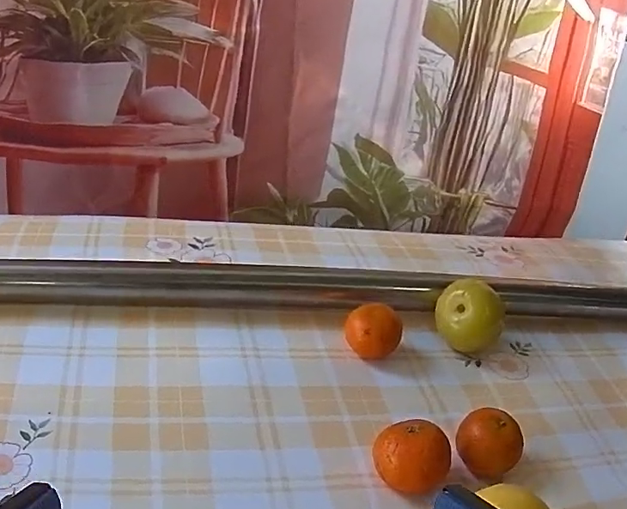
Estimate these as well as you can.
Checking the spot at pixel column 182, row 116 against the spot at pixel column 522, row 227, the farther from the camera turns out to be the spot at pixel column 522, row 227.
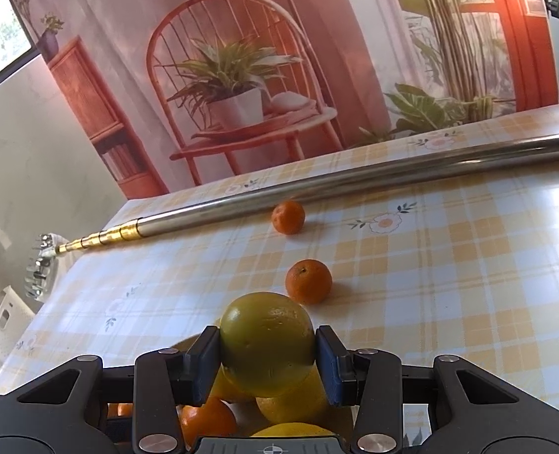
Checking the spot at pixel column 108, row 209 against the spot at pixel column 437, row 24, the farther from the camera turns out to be the spot at pixel column 108, row 209.
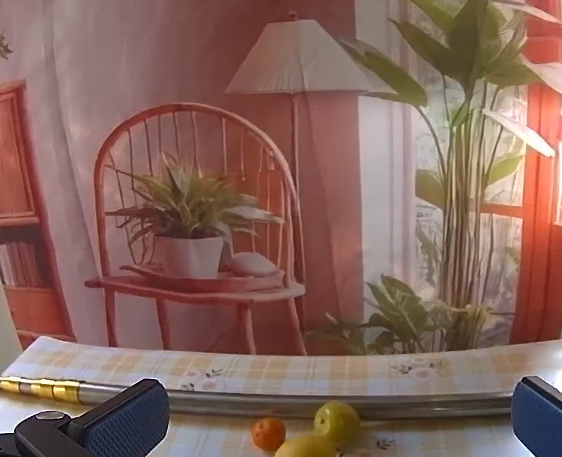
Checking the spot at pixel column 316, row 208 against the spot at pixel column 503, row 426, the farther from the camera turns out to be the spot at pixel column 316, row 208.
